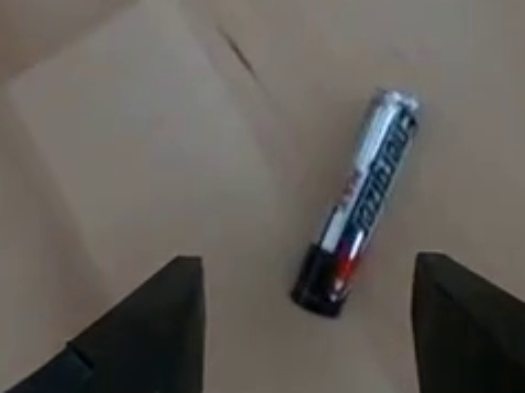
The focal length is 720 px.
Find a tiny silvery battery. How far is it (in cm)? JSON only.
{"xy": [389, 129], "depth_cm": 13.5}
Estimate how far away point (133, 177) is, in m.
0.145
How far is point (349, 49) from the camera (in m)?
0.138
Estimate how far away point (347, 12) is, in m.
0.139
